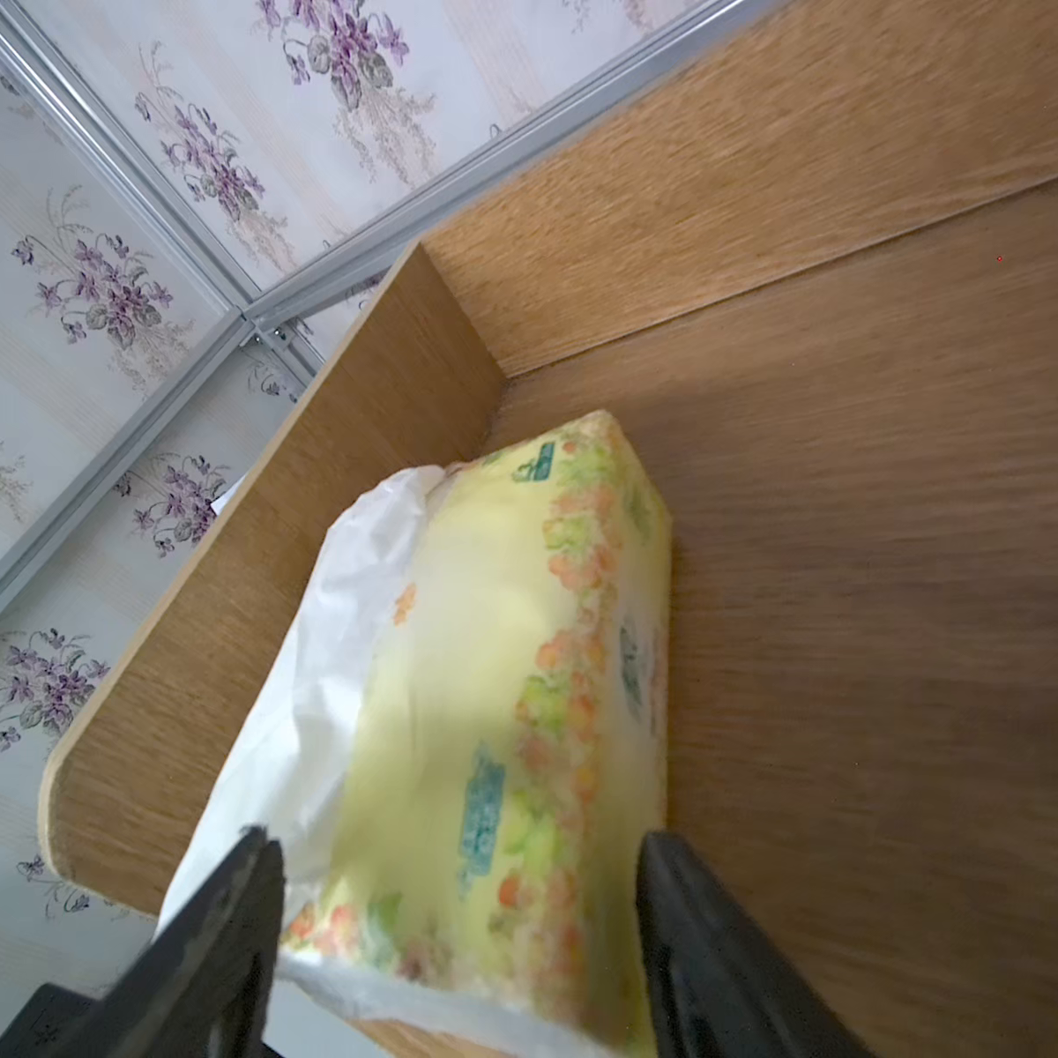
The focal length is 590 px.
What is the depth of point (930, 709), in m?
0.112
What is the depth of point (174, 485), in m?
0.678
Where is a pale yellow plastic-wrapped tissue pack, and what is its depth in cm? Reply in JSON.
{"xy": [504, 787], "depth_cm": 10.1}
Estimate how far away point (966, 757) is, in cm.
10.5
